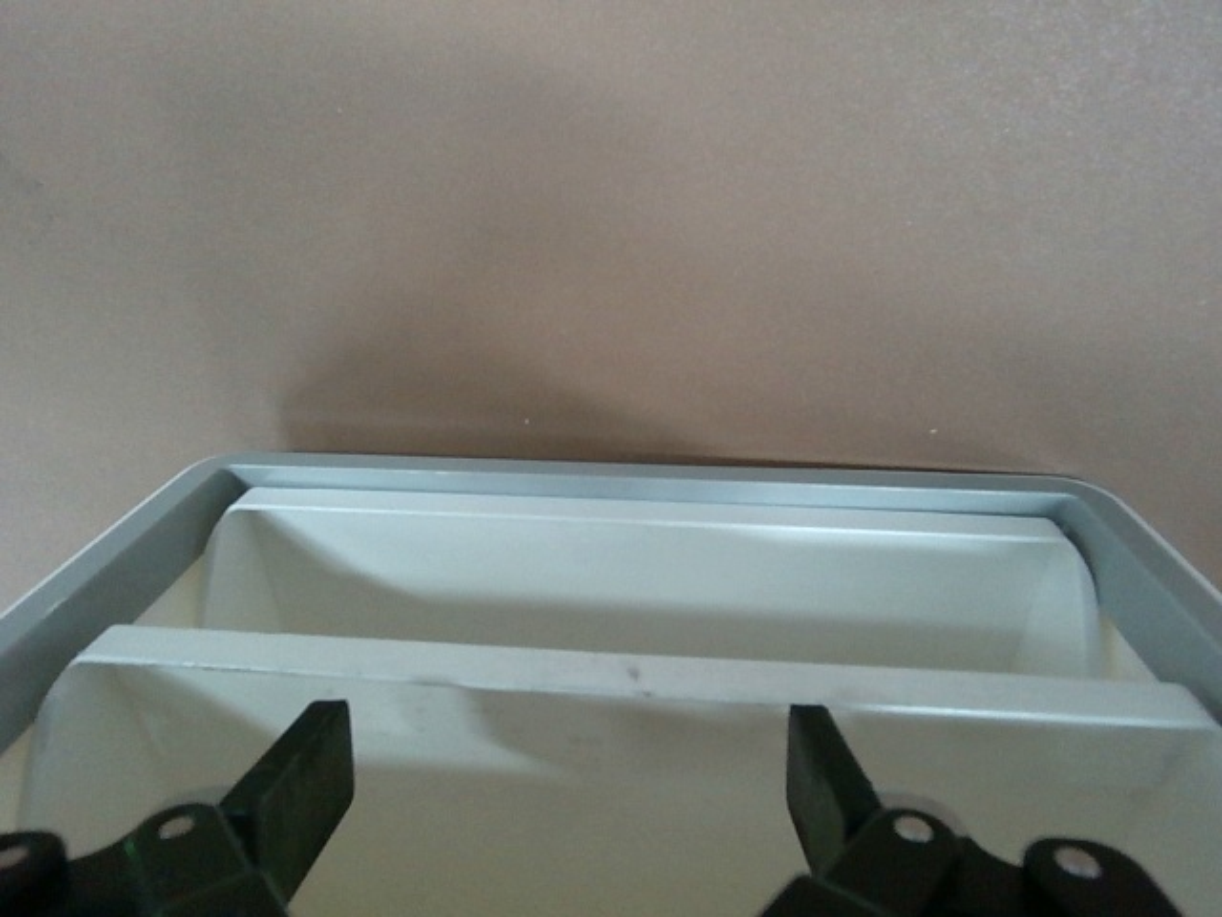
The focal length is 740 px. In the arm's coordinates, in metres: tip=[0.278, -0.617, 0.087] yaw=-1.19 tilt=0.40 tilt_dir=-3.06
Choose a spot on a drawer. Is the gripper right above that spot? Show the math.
Drawer: at (632, 669)
Spot straight below the gripper: (570, 746)
Offset right in the picture: about 0.014 m
Offset up in the picture: about 0.020 m
Picture right, in the arm's axes = (cos(yaw), sin(yaw)) = (cos(-1.19), sin(-1.19)) = (0.372, -0.928)
Picture up, in the arm's axes = (-sin(yaw), cos(yaw)) = (0.928, 0.372)
Move = offset right * picture right + offset up * picture up = 0.014 * (0.372, -0.928) + 0.020 * (0.928, 0.372) = (0.024, -0.006) m
Target = tip + move = (0.278, -0.617) + (0.024, -0.006) = (0.302, -0.623) m
Length of the move = sqrt(0.024^2 + (-0.006)^2) = 0.025 m
Lined up (within 0.02 m)? 0.025 >= 0.02, so no
